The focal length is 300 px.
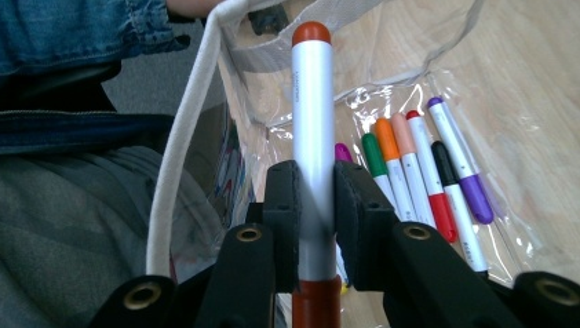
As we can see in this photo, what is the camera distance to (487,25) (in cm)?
34.0

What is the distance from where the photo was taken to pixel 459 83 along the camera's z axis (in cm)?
32.7

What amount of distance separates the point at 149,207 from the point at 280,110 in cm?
18.0

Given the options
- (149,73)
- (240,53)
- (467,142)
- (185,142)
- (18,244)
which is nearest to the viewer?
(185,142)

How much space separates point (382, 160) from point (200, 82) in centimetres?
22.1

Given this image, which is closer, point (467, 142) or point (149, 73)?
point (467, 142)

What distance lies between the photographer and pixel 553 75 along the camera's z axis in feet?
1.05

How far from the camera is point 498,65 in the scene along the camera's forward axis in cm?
32.8

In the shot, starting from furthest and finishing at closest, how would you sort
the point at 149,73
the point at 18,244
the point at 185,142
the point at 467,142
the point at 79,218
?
the point at 149,73
the point at 467,142
the point at 79,218
the point at 18,244
the point at 185,142

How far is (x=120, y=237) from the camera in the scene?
29.2 centimetres

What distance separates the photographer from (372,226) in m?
0.07

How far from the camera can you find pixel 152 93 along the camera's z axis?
1103 millimetres

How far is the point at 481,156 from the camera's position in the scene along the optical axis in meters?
0.31

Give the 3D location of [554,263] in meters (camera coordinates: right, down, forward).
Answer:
(0.246, 0.093, 0.279)

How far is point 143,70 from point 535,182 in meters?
1.21

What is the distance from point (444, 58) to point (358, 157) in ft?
0.50

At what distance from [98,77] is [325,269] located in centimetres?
39.7

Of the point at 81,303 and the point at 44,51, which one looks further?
the point at 44,51

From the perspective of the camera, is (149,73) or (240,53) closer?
(240,53)

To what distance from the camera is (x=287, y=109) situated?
1.100 feet

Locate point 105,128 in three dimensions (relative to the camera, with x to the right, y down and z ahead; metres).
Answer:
(-0.230, -0.044, 0.371)

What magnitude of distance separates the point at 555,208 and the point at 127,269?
41.8cm

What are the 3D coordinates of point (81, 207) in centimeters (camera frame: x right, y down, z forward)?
(-20.1, 4.2, 28.6)
